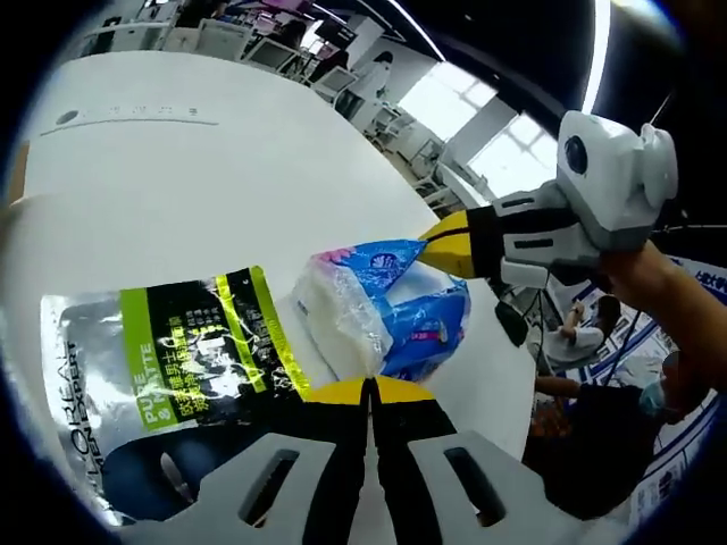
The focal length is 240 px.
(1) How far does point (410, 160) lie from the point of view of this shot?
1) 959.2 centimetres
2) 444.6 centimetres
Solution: 2
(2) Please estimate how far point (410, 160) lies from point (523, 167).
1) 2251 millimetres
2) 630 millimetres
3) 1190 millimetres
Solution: 1
